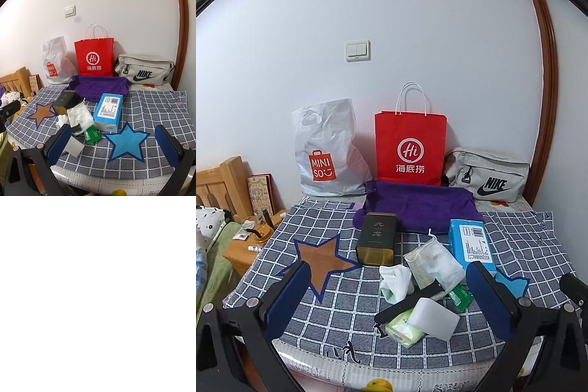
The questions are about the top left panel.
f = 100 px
- width of the blue tissue pack near (x=108, y=111): 3.6 inches
